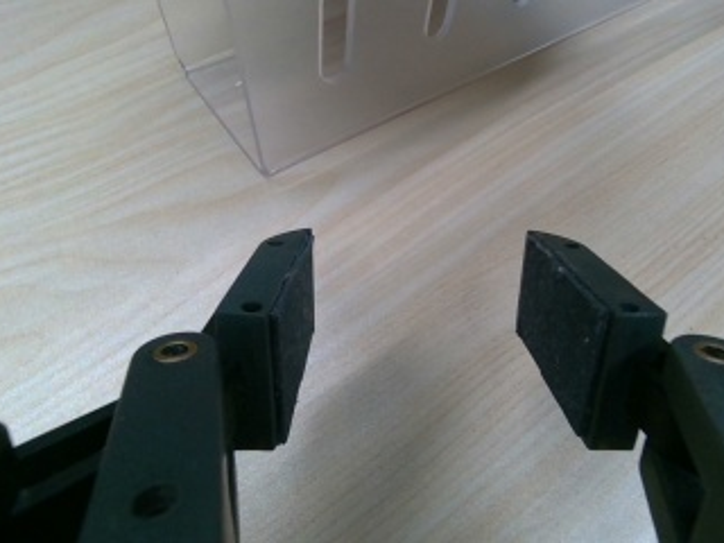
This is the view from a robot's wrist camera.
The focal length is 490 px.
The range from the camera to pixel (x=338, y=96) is 6 inches.
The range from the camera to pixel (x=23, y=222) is 6 inches.
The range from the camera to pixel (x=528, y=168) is 7 inches.
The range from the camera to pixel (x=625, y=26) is 9 inches.
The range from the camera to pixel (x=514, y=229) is 6 inches.
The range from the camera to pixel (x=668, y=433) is 3 inches.
